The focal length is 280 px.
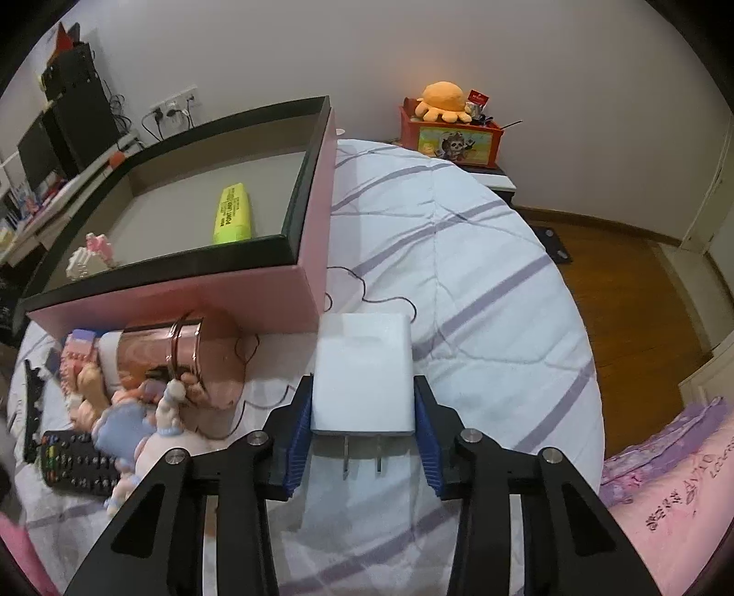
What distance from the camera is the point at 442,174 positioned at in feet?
0.701

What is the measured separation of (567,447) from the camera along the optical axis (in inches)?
3.66

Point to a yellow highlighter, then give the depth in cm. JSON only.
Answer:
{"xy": [233, 213], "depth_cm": 17.3}

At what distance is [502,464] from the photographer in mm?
63

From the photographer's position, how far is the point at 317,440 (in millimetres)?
108

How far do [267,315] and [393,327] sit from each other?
58 mm

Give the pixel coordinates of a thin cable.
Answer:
(386, 300)

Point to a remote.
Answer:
(78,463)

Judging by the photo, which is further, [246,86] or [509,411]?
[246,86]

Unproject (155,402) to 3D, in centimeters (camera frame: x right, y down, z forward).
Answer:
(-9.5, 4.1, 10.0)

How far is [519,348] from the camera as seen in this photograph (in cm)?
12.4

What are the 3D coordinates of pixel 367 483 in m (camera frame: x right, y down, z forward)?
(0.002, 0.066, 0.097)

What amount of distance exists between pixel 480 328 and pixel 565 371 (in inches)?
2.07

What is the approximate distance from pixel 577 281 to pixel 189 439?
4.725 ft

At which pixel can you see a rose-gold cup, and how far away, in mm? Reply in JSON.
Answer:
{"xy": [184, 353], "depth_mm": 92}

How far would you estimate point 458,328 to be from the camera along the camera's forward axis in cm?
13.3

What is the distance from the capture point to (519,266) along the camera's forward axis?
0.153m

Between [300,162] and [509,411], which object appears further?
[300,162]

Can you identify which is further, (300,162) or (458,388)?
(300,162)

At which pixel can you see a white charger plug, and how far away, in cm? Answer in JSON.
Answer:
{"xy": [363, 362], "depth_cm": 11.1}

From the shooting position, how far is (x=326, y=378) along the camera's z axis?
0.355 ft

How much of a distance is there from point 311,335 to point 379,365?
0.044 m
